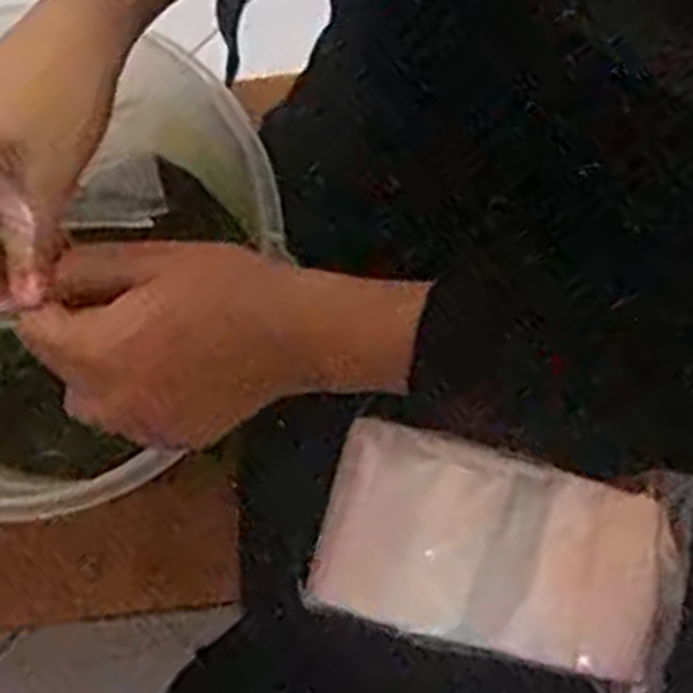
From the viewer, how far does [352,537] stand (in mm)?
426

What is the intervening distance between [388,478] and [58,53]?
0.203 meters

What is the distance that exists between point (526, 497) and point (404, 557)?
56 mm

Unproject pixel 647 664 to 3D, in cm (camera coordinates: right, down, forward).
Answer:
(12.0, 12.6, 43.4)

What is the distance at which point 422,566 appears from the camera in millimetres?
424

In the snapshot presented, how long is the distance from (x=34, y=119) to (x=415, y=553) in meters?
0.216

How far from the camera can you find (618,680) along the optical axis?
0.433m

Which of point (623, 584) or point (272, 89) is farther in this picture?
point (272, 89)

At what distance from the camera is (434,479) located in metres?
0.433

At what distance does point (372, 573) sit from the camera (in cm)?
42.3

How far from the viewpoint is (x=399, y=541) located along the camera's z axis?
42.6 cm

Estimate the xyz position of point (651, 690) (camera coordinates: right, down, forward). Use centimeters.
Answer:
(12.0, 13.5, 43.1)

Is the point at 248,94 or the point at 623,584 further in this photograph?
the point at 248,94

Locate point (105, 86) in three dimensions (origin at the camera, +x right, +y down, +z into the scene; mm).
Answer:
(-86, -93, 379)

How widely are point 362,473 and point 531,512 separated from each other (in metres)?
0.070

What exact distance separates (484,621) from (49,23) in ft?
0.910

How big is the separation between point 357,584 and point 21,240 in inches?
7.13

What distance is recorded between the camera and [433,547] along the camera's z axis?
425 mm

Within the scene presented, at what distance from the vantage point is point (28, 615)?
0.581 m

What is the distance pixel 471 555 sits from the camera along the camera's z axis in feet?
1.398
